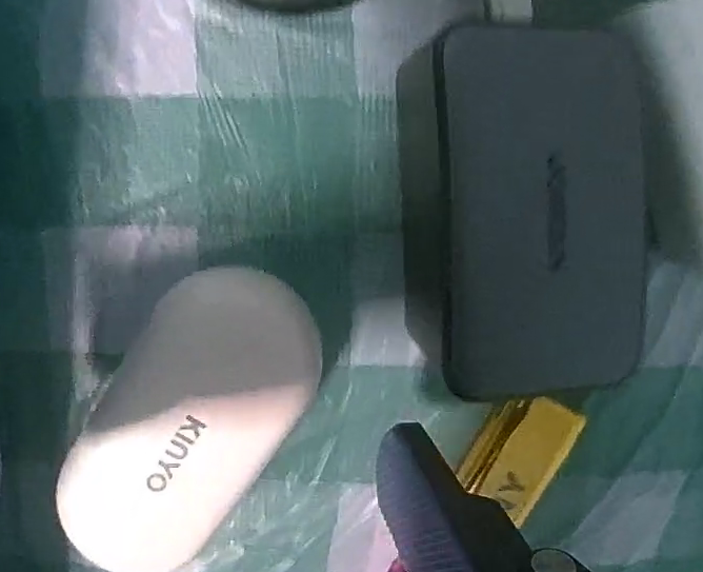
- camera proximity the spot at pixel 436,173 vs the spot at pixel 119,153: the spot at pixel 436,173
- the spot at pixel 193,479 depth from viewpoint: 12.0cm
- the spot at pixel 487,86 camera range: 10.2cm
